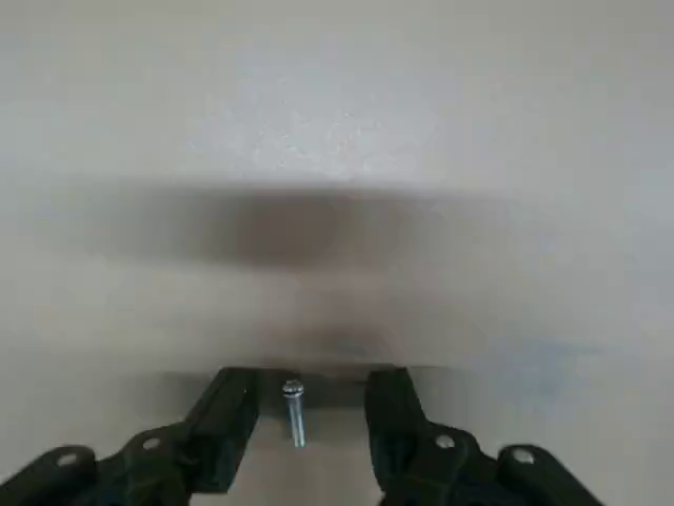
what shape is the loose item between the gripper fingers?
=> thin rod with a rounded head
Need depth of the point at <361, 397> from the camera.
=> 6.5 in
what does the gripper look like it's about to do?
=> pick up a small screw
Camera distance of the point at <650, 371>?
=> 6.7 in
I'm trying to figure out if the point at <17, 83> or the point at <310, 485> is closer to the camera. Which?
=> The point at <17, 83>
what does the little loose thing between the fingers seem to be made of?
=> shiny silver metal
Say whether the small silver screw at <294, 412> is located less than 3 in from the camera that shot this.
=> No
